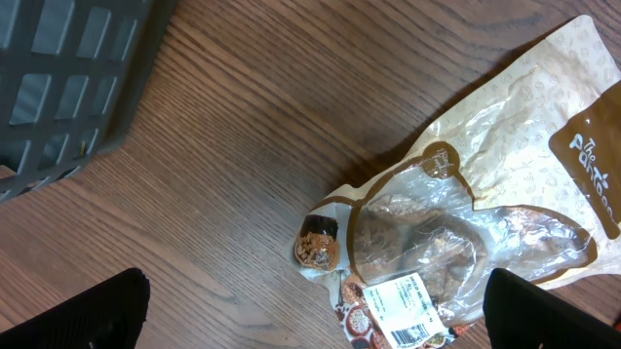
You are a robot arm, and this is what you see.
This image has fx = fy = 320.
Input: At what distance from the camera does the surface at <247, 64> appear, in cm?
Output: 22
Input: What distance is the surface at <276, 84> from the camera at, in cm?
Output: 22
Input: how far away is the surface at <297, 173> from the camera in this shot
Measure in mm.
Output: 234
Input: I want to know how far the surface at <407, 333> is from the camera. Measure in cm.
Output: 21
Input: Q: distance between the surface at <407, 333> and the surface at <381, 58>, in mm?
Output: 183
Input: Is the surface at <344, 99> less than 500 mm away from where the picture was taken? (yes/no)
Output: yes
